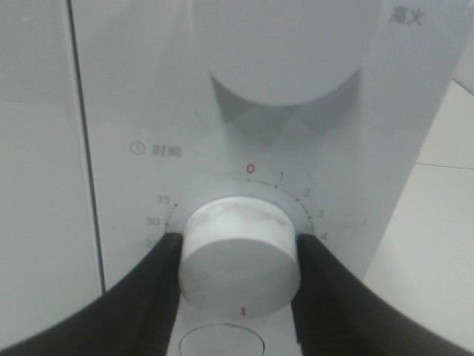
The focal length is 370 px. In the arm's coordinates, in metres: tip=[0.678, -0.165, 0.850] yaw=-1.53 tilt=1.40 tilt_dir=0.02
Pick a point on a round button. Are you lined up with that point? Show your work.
Round button: at (222, 345)
Going straight down, the gripper lands at: (238, 260)
Error right in the picture ≈ 0.001 m
Error up in the picture ≈ 0.007 m (measured parallel to the ground, though from here the point appears below the landing spot)
Picture right, in the arm's axes = (cos(yaw), sin(yaw)) = (cos(-1.53), sin(-1.53)) = (0.041, -0.999)
Picture up, in the arm's axes = (-sin(yaw), cos(yaw)) = (0.999, 0.041)
Move = error right × picture right + error up × picture up = 0.001 × (0.041, -0.999) + 0.007 × (0.999, 0.041) = (0.007, -0.001) m
Target = tip + move = (0.678, -0.165) + (0.007, -0.001) = (0.685, -0.166) m
Length of the move = √(0.007² + (-0.001)²) = 0.007 m
Lined up (within 0.02 m)? 0.007 < 0.02, so yes
